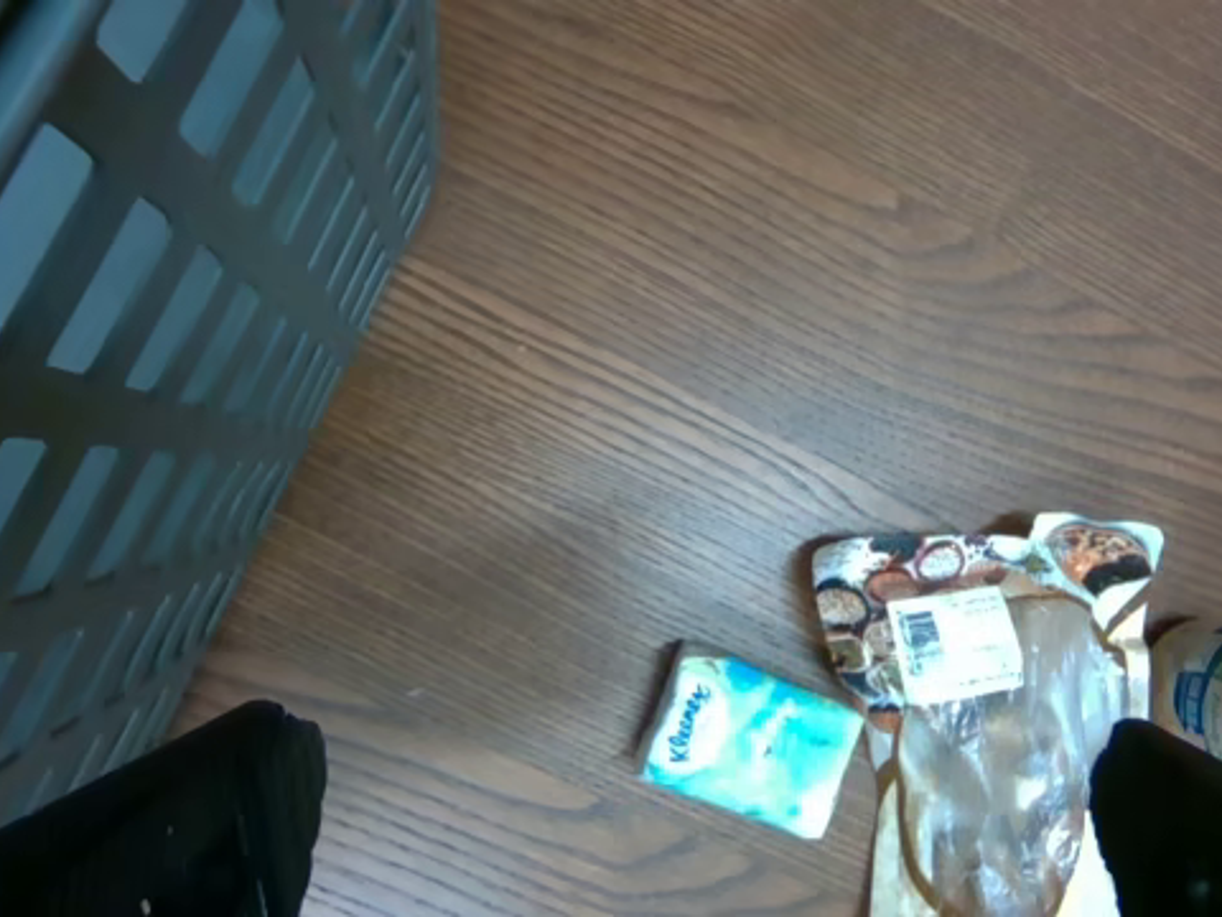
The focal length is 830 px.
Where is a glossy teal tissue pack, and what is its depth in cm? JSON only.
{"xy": [749, 739], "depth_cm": 30.9}
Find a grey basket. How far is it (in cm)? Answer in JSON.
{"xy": [161, 154], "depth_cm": 12.4}
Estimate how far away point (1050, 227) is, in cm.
37.7
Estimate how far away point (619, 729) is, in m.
0.331
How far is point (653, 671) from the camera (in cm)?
33.5
